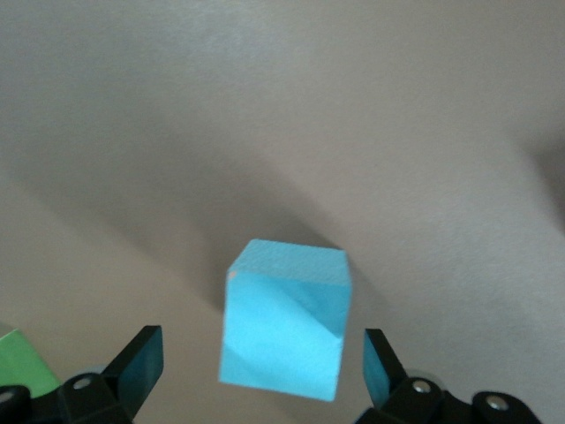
From the lens, the green block at 18,363 is about 24.1cm away.
To bring the jaws onto the green block at 18,363 vertically in the wrist view, the gripper should travel 4.9cm down.
I can touch the light blue block at 284,323 with my fingertips by moving 1.0cm to the right, 1.1cm up and 0.1cm back.
